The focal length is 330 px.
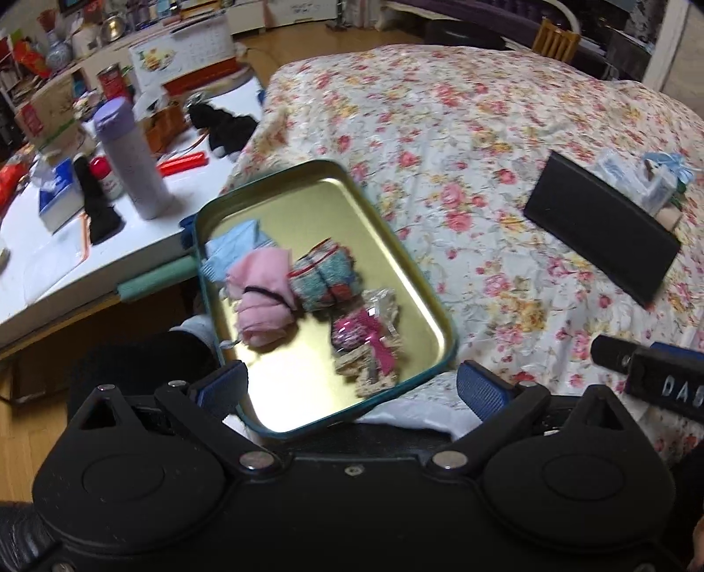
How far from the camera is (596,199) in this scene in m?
0.234

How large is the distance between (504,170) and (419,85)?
220 mm

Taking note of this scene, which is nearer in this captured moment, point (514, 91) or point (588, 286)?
point (588, 286)

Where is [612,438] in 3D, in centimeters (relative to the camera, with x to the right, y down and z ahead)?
(5.7, 3.4, 5.1)

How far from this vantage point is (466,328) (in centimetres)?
28.2

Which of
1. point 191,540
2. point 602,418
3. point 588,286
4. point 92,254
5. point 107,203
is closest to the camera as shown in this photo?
point 191,540

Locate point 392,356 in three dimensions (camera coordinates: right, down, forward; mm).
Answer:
(31, 58, 272)

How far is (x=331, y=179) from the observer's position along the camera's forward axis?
0.417 meters

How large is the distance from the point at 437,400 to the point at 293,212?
27.7 cm

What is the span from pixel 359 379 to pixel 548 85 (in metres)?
0.647

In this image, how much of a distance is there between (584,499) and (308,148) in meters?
0.489

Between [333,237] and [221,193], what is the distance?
6.37 inches

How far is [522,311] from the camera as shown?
0.252 meters

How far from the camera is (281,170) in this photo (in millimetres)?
397

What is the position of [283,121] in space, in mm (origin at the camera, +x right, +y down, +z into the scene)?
(-109, -251, 447)

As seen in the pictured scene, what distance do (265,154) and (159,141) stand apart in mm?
285

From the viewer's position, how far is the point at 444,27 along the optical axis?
3.541 ft

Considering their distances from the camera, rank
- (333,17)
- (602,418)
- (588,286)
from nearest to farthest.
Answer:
1. (602,418)
2. (588,286)
3. (333,17)

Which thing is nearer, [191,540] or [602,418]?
[191,540]

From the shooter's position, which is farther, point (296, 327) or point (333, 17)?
point (333, 17)

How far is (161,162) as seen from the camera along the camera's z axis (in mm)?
482

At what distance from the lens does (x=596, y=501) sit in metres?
0.035

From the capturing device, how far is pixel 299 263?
0.961 ft
